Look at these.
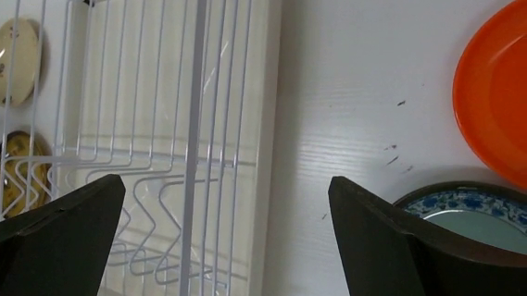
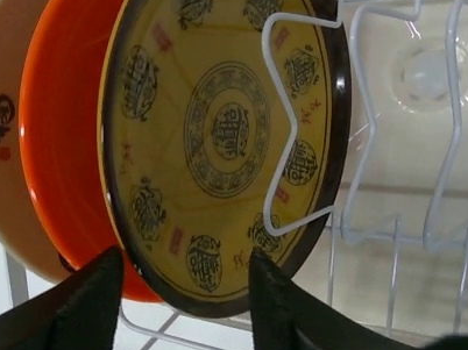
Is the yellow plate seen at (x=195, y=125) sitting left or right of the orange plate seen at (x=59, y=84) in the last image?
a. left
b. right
b

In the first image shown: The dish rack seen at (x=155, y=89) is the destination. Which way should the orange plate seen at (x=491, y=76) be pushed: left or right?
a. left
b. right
a

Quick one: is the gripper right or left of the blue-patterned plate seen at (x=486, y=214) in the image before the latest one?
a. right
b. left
b

